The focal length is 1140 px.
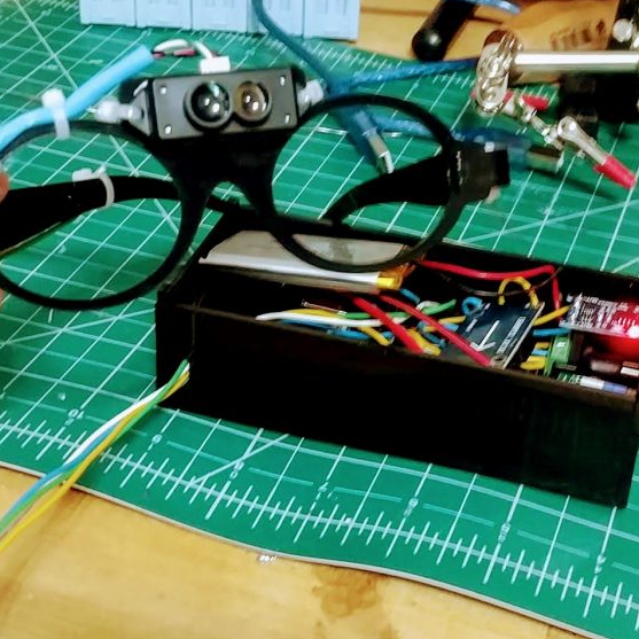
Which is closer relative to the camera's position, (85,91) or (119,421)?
(85,91)

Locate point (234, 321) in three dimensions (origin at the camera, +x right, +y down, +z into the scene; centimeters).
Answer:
(-4, 0, 48)

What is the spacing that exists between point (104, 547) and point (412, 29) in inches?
19.4

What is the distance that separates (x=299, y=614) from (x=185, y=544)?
57 mm

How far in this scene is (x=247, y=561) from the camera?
1.50ft

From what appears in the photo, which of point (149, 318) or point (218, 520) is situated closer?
point (218, 520)

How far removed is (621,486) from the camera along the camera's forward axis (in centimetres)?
47

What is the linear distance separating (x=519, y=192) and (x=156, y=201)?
0.21 meters

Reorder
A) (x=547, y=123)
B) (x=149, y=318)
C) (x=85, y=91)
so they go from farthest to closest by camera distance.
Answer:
(x=547, y=123), (x=149, y=318), (x=85, y=91)

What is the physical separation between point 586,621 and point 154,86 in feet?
0.84

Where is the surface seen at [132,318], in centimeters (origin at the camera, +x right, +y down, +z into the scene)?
(-9, 0, 56)

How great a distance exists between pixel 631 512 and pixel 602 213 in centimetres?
22

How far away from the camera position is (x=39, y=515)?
18.5 inches

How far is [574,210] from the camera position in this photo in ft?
2.14

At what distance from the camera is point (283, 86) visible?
42cm

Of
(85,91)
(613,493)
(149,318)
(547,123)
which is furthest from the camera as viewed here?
(547,123)

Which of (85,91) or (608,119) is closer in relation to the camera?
(85,91)

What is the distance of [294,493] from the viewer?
48cm

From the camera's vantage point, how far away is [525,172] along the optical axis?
681 mm

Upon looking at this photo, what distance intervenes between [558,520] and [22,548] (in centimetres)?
22

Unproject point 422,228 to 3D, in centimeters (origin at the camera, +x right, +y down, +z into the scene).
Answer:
(6, -5, 63)

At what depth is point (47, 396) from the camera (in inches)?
20.5

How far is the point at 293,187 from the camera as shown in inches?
26.1
